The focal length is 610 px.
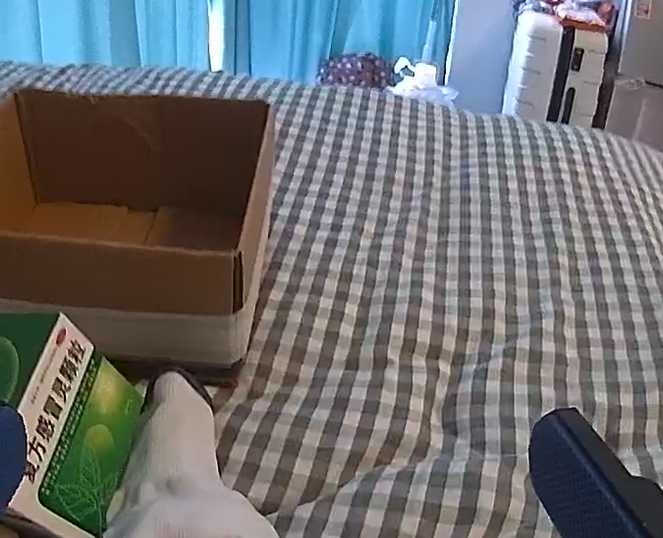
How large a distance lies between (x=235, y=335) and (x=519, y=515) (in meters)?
0.188

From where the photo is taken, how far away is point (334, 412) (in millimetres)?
361

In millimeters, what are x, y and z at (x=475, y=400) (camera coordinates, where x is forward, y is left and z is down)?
(372, -92, 83)

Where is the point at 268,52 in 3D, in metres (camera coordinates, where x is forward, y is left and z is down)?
(2.372, 0.250, -0.887)

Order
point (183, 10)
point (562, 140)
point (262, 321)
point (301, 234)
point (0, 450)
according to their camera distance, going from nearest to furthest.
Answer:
point (0, 450) → point (262, 321) → point (301, 234) → point (562, 140) → point (183, 10)

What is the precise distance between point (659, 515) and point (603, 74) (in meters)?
1.965

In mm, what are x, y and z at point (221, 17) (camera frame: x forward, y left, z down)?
(2262, 432, -1011)

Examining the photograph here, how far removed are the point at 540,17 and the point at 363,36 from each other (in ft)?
2.747

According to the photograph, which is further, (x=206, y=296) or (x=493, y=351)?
(x=493, y=351)

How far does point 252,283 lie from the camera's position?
0.360 m

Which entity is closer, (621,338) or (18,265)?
(18,265)

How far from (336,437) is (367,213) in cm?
23.3

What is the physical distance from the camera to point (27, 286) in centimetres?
31.0

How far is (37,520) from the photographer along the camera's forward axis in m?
0.220

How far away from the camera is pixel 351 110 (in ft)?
2.128

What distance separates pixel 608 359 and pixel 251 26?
7.344 feet

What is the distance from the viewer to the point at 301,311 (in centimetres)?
42.9

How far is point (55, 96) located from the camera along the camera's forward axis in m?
0.431

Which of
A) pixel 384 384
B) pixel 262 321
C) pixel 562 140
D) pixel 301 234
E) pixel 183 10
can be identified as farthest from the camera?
pixel 183 10

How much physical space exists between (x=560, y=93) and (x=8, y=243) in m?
1.800

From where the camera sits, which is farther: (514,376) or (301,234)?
(301,234)

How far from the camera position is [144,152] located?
18.28 inches

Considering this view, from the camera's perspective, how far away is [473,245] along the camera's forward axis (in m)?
0.493
